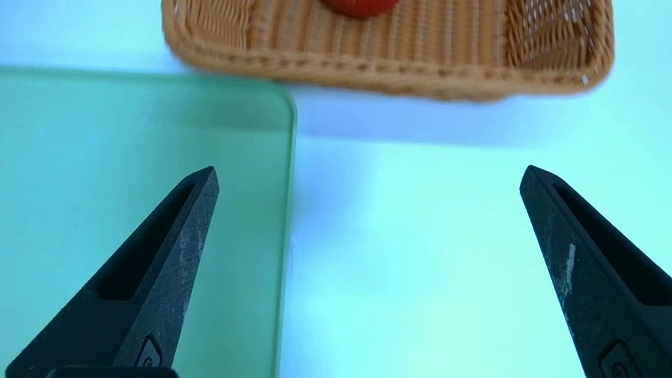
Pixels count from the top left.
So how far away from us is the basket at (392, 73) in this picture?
0.259 m
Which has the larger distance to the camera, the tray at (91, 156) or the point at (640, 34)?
the point at (640, 34)
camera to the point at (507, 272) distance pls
0.310 m
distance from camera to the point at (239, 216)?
0.311 m
